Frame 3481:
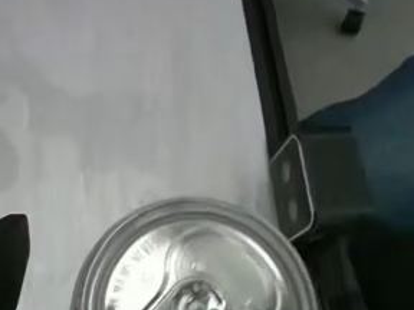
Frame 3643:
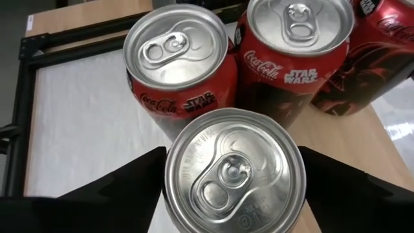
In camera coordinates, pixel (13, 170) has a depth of thirty-six centimetres.
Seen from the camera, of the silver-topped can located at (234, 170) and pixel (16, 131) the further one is pixel (16, 131).
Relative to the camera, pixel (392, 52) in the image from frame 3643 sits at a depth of thirteen centimetres.
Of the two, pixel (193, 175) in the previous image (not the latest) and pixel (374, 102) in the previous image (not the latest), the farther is pixel (374, 102) in the previous image (not the latest).
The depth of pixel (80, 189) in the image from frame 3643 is six centimetres.
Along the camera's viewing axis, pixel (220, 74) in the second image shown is ten centimetres out.
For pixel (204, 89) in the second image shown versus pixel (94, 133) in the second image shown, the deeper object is pixel (94, 133) in the second image shown.
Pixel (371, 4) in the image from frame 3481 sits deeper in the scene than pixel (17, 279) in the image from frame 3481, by one hundred thirty-eight centimetres.
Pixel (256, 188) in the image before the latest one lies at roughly twenty-six centimetres from the camera.
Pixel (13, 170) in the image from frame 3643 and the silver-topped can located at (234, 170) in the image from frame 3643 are forty-five centimetres apart.
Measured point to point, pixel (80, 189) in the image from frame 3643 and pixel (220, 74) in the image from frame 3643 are eight centimetres apart.
